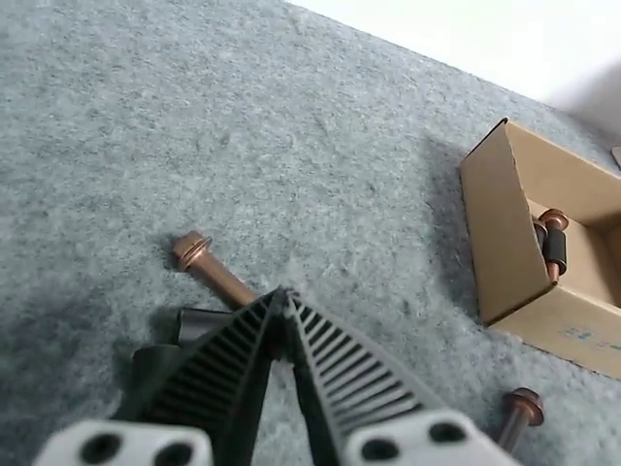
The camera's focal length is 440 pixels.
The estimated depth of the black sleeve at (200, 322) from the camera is 167 millimetres.
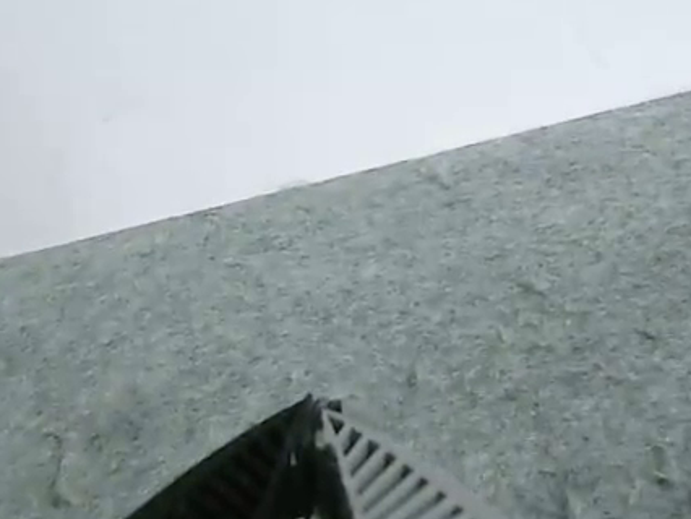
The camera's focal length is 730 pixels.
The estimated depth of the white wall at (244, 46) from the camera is 420 millimetres.
